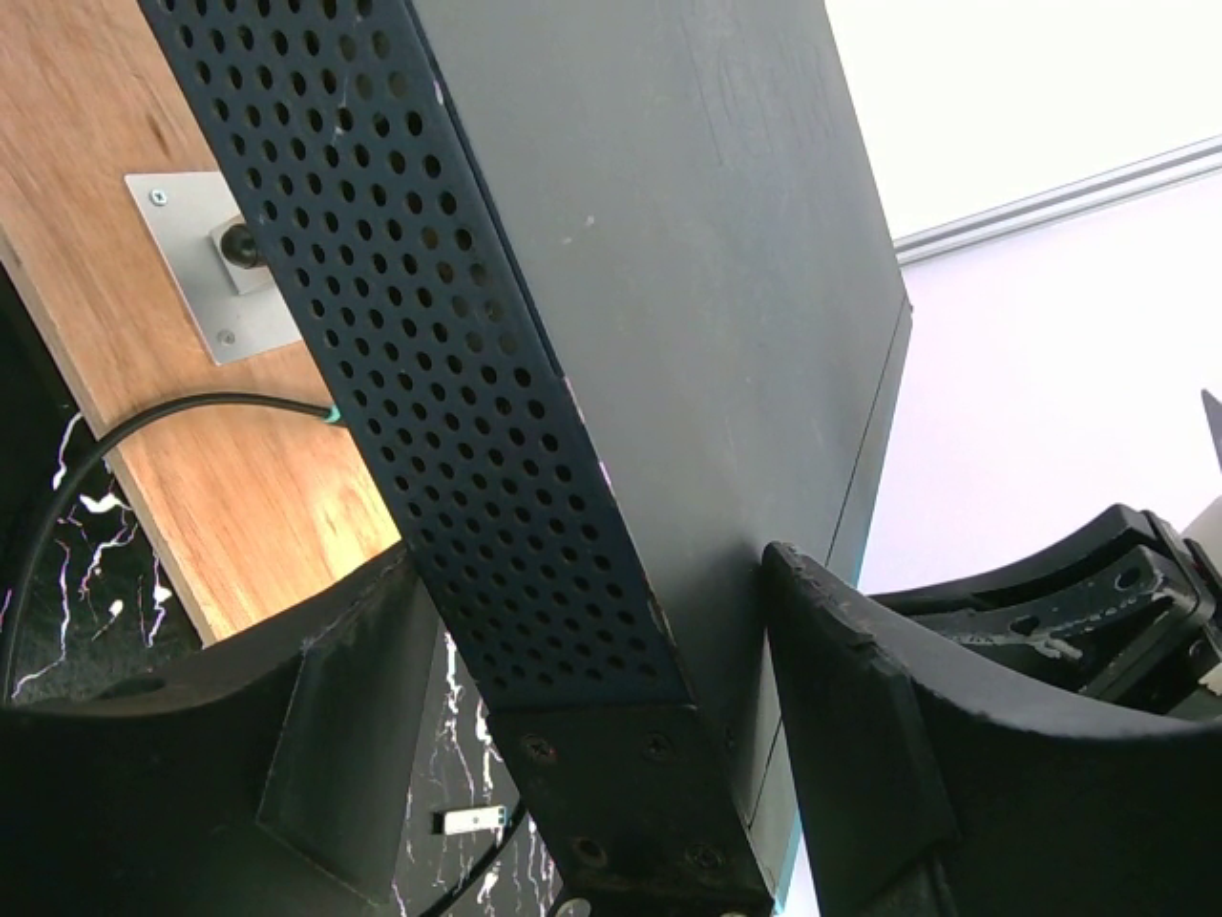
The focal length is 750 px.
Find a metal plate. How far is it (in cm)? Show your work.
Location: (201, 258)
Edges: (170, 174), (259, 352)
Span in pixels = sqrt((259 - 170)^2 + (352 - 174)^2) = 199 px
True span ≈ 9.9 cm
Distance = focal length * true span / span in pixels = 750 * 9.9 / 199 = 37.3 cm
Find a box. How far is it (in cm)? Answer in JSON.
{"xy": [480, 383], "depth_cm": 10.5}
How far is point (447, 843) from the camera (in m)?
0.478
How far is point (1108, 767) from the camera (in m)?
0.049
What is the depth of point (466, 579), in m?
0.123
